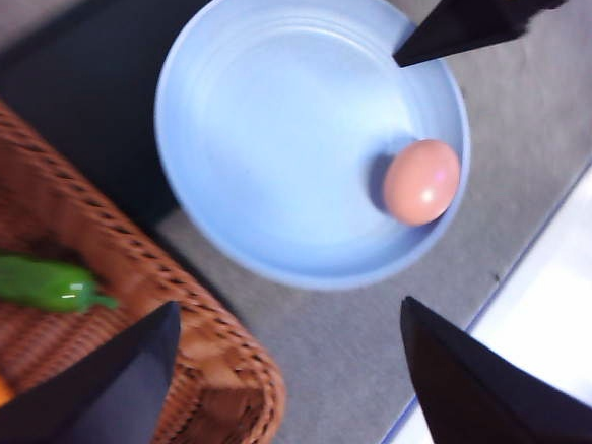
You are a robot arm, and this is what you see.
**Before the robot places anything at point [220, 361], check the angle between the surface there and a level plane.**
approx. 62 deg

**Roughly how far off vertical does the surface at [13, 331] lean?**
approx. 88 deg

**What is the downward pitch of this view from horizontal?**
approx. 73 deg

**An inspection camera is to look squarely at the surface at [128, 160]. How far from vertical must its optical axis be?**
approx. 3 deg

